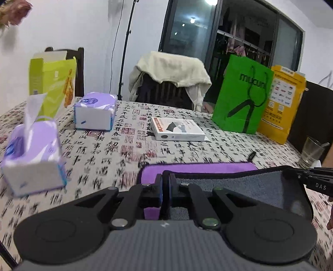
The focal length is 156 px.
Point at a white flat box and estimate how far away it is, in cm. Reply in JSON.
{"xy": [177, 129], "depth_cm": 39.8}
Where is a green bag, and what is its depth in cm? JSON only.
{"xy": [241, 93], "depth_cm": 46.8}
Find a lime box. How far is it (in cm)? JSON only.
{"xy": [52, 83], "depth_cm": 29.2}
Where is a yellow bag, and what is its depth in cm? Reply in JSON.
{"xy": [283, 104], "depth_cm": 48.0}
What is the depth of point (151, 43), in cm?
152.9
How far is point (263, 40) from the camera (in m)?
2.586
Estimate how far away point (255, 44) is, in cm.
267.6
